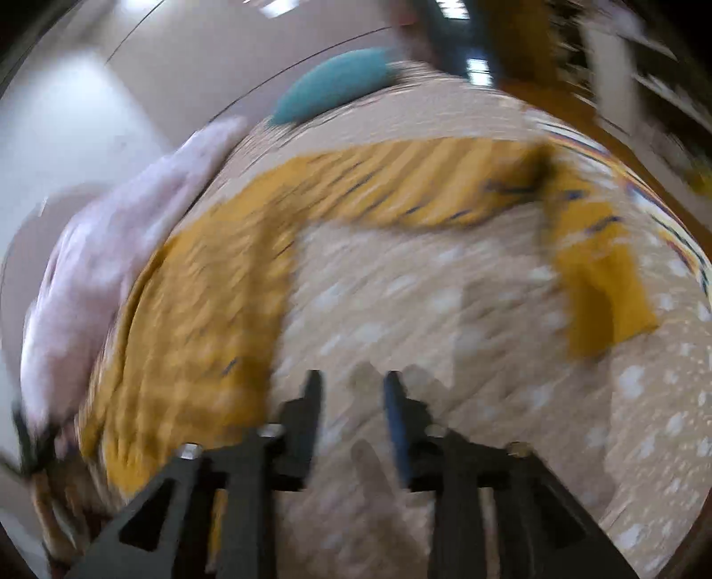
<question>Find the depth of the surface at (507, 363). Measure in m.</question>
<answer>0.103</answer>
<question>how much farther is the surface at (538, 194) compared to the surface at (301, 454)
Measure in m.</question>
<answer>0.071</answer>
<question>Now determine: the bedspread at pixel (423, 312) or the surface at (197, 124), which is farther from the camera?</question>
<answer>surface at (197, 124)</answer>
<question>How much farther into the scene does the surface at (495, 152) lie than the surface at (361, 381) in m?</question>
<answer>0.042</answer>
<question>How far from the camera would you say the surface at (175, 124) is in m?</question>
<answer>1.557</answer>
<question>need distance the surface at (495, 152) to the bedspread at pixel (423, 312)
Measure in m.</question>
<answer>0.157</answer>
